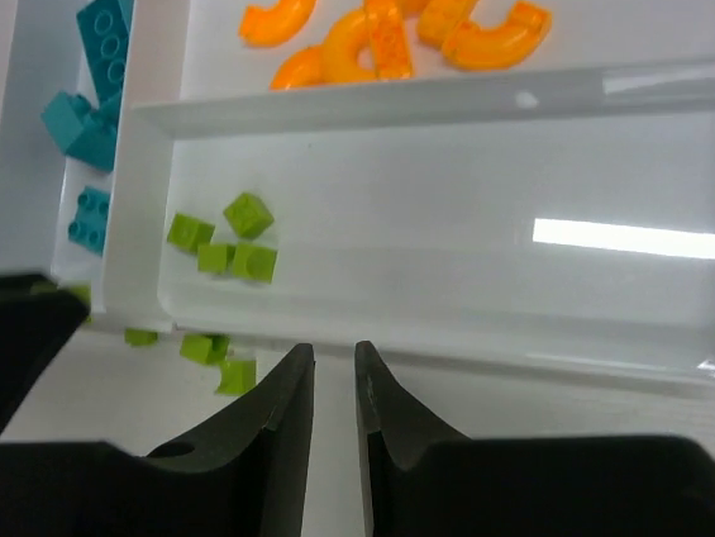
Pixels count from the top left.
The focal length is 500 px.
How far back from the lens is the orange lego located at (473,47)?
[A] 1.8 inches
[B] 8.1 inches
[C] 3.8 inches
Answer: B
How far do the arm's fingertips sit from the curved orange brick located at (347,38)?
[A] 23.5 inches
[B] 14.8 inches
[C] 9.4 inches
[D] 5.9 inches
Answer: D
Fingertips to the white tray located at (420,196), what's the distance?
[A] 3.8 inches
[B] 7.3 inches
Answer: A
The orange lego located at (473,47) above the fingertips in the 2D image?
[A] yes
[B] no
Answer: A
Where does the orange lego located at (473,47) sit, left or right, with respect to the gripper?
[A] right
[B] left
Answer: A
